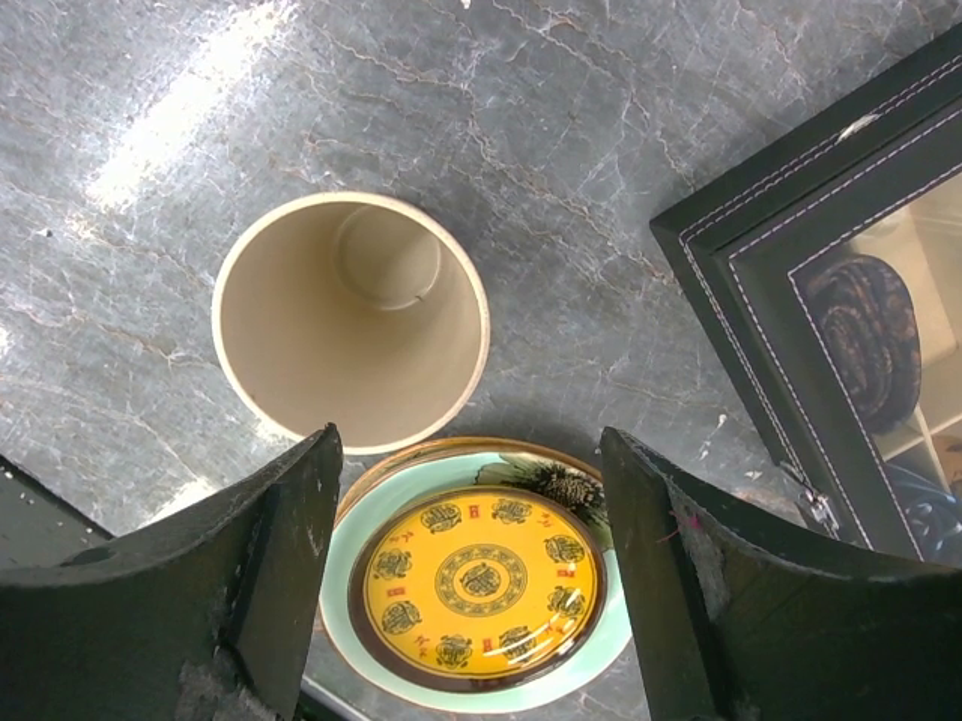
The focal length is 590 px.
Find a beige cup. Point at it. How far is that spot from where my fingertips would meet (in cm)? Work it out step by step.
Where the fingertips would meet: pixel (470, 444), depth ≈ 14.9 cm
Beige cup: pixel (352, 322), depth ≈ 28.5 cm
Ahead = object depth − fingertip depth = 28.5 − 14.9 = 13.6 cm
Right of the fingertips ≈ -5.9 cm
Down from the fingertips ≈ -4.0 cm
Straight-line distance = √(ahead² + right² + down²) = √(13.6² + (-5.9)² + (-4.0)²) = 15.4 cm
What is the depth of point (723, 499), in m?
0.10
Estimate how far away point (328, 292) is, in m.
0.28
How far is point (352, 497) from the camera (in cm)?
32.0
